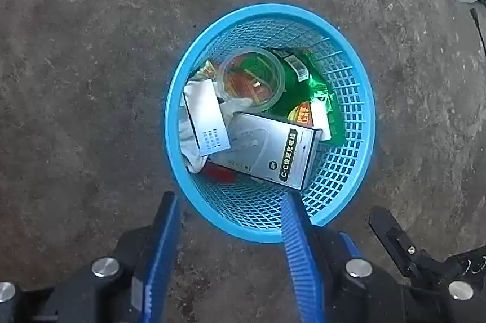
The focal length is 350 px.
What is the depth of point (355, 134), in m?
0.42
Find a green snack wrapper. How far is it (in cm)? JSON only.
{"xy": [305, 85], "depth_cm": 42.8}
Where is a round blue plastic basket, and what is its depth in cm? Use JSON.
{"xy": [346, 162], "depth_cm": 41.5}
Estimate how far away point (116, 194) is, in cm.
48.7
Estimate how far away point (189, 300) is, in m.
0.53
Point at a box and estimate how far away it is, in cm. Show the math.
Location: (268, 149)
Opposite edges: (257, 177), (272, 118)
Apparent span = sqrt((272 - 257)^2 + (177 - 118)^2) = 61 px
Actual span ≈ 7.7 cm
Depth = focal length * actual span / apparent span = 350 * 7.7 / 61 = 44.2 cm
